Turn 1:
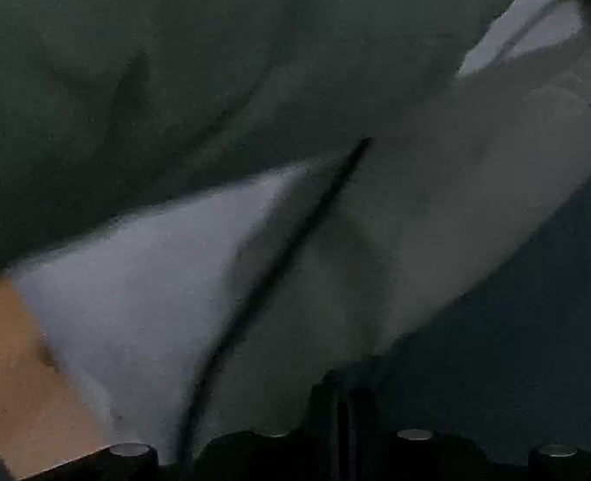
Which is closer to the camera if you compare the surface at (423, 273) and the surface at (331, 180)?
the surface at (423, 273)
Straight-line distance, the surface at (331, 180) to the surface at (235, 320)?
0.066 m
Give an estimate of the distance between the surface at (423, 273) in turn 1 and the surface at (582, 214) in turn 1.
0.058 m
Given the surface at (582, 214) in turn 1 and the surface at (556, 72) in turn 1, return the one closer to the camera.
the surface at (582, 214) in turn 1
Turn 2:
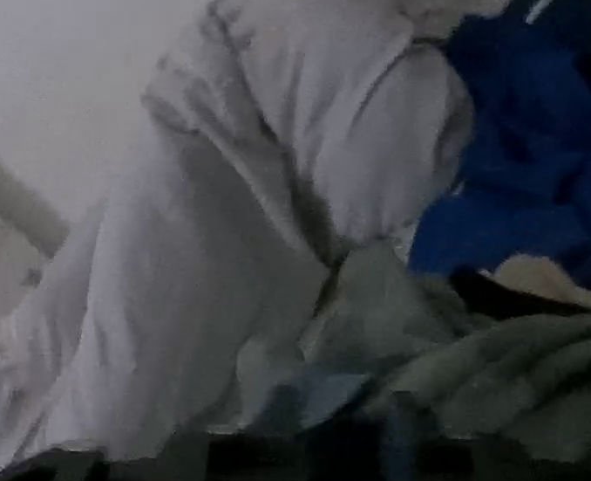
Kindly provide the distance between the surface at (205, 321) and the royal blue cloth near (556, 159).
0.382 m
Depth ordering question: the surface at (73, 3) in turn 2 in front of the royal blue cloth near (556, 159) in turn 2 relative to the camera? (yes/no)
no
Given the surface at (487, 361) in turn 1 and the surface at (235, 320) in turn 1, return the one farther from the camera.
the surface at (235, 320) in turn 1
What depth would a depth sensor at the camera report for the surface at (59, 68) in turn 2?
1.127 m
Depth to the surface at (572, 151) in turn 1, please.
0.221 m
